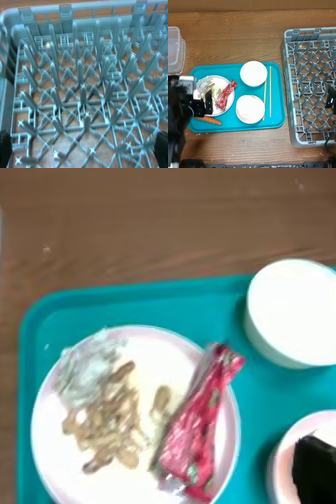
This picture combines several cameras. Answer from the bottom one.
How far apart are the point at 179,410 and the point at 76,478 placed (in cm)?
10.6

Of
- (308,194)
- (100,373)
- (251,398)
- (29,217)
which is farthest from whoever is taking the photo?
(308,194)

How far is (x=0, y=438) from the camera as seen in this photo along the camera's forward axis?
290 millimetres

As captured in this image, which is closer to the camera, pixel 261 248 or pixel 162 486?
pixel 162 486

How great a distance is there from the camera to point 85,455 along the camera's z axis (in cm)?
28.2

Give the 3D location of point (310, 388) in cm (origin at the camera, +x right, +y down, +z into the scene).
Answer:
(14.6, 5.4, 34.8)

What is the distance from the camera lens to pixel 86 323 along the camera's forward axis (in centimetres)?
34.6

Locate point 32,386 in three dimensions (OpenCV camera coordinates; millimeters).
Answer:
(-132, 49, 306)

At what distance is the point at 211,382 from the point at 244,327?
0.11 metres

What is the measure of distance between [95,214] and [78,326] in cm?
16.6

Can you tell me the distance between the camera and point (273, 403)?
337 mm

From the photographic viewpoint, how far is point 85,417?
0.970ft

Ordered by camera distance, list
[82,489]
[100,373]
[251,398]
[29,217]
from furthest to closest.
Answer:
1. [29,217]
2. [251,398]
3. [100,373]
4. [82,489]

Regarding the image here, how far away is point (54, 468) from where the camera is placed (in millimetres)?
271

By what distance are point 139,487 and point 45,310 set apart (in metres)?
0.20

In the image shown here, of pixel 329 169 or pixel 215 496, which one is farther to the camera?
pixel 329 169

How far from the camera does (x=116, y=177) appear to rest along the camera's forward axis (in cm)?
44.9

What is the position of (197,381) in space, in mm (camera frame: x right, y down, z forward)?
(26, 41, 298)

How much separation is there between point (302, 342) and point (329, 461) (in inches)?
11.98

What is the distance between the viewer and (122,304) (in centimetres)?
36.1

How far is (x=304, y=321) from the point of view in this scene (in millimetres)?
378

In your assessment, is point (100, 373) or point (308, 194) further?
point (308, 194)

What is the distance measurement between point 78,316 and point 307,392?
0.25 m
